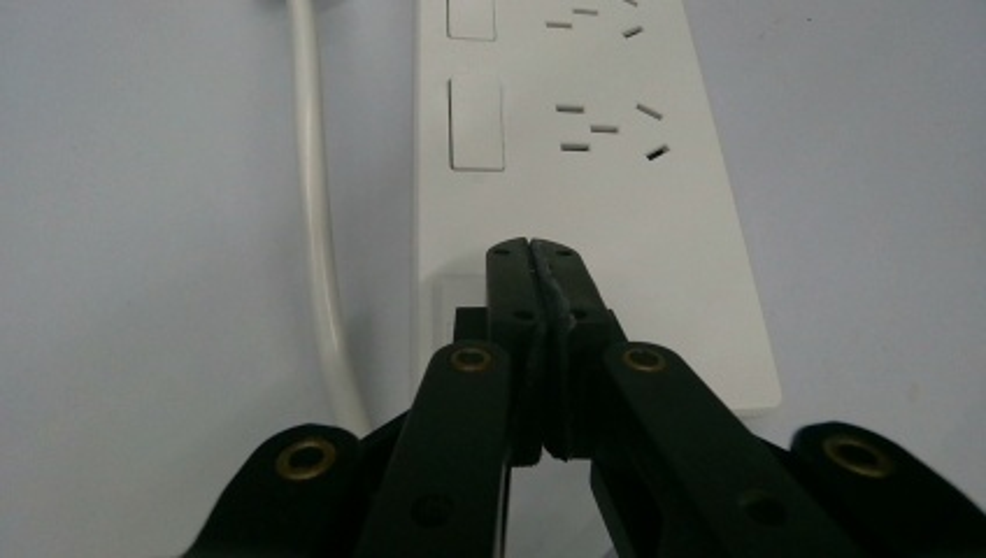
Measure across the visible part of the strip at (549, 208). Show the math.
True size ≈ 8.3 cm
Edges: (415, 208), (736, 208)
Size in pixels = 736 - 415 = 321 px
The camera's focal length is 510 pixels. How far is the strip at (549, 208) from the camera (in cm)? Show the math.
Distance from the camera = focal length * true size / size in pixels = 510 * 8.3 / 321 = 13.2 cm
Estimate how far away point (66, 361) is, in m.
0.12
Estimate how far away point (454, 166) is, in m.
0.13
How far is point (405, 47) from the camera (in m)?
0.17
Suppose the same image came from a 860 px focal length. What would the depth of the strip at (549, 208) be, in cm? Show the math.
Distance from the camera = focal length * true size / size in pixels = 860 * 8.3 / 321 = 22.2 cm
